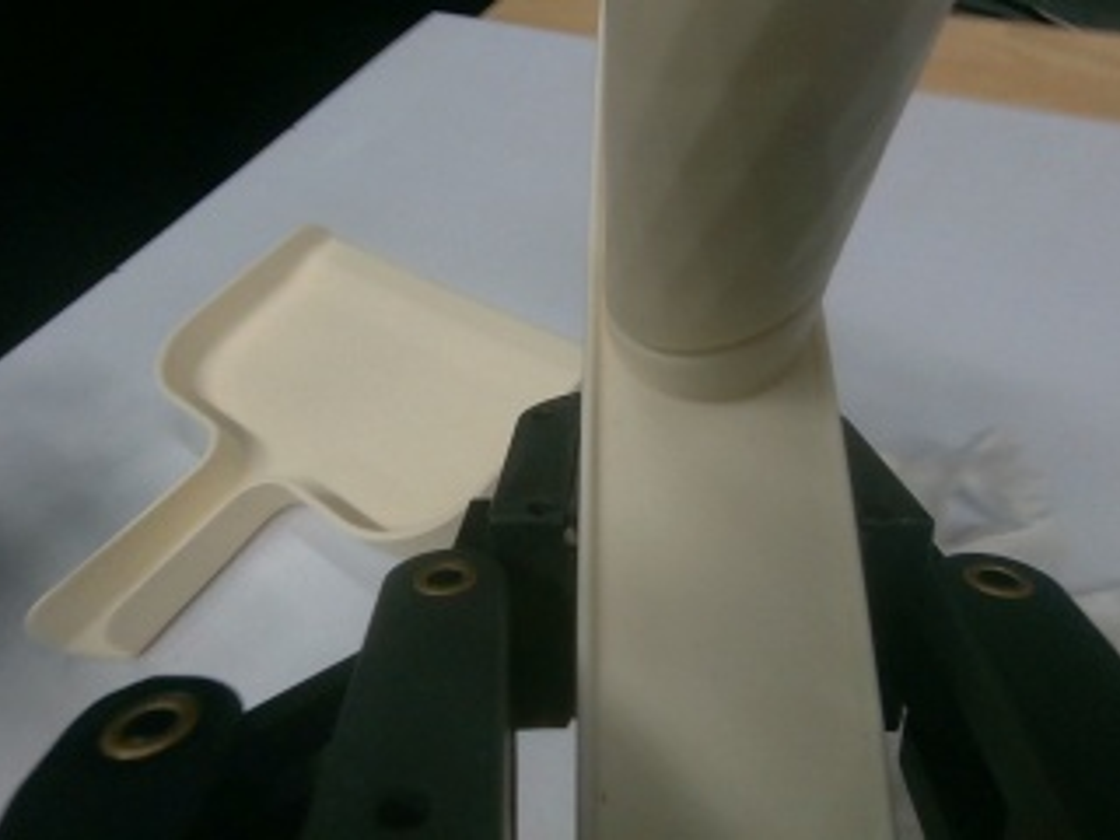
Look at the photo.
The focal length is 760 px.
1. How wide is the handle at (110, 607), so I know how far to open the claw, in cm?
Roughly 3.2 cm.
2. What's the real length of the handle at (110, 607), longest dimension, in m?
Roughly 0.079 m.
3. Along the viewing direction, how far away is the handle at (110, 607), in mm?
Roughly 249 mm.
